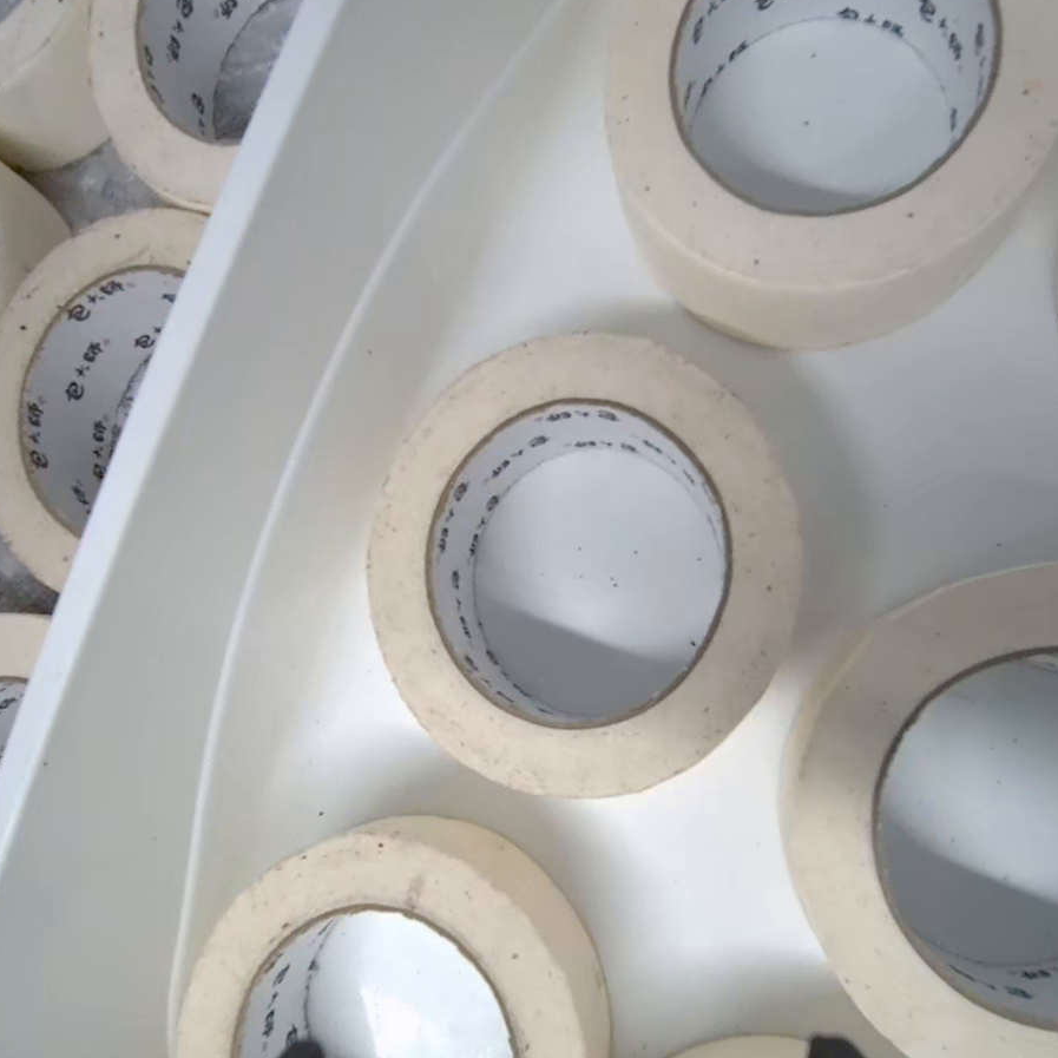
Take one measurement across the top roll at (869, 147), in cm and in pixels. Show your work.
True size ≈ 11.1 cm
Edge pixels: (610, 147), (1050, 147)
Size in pixels = 1050 - 610 = 440 px
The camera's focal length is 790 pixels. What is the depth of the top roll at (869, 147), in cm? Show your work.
Depth = focal length × true size / size in pixels = 790 × 11.1 / 440 = 19.9 cm
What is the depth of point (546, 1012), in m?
0.20
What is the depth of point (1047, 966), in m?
0.21
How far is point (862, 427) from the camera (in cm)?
23.3
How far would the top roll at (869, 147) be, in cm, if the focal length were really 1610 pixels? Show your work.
Depth = focal length × true size / size in pixels = 1610 × 11.1 / 440 = 40.6 cm
